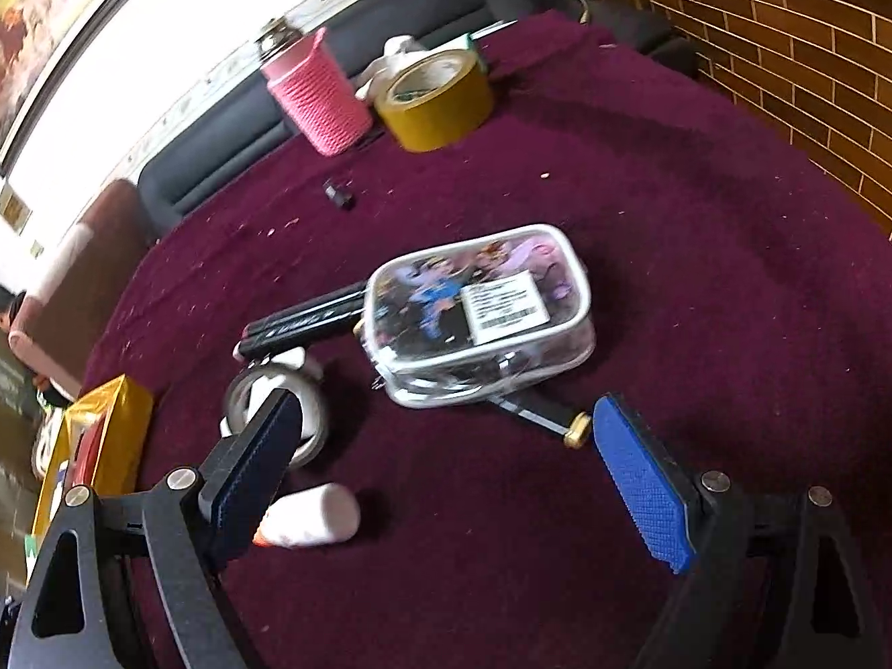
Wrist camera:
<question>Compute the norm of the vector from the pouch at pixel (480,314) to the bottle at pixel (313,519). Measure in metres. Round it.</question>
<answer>Approximately 0.12 metres</answer>
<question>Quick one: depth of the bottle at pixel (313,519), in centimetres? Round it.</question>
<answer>Approximately 15 centimetres</answer>
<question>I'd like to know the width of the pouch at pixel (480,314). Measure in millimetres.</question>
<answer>Approximately 98 millimetres</answer>
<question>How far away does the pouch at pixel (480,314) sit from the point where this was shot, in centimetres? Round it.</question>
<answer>Approximately 17 centimetres</answer>
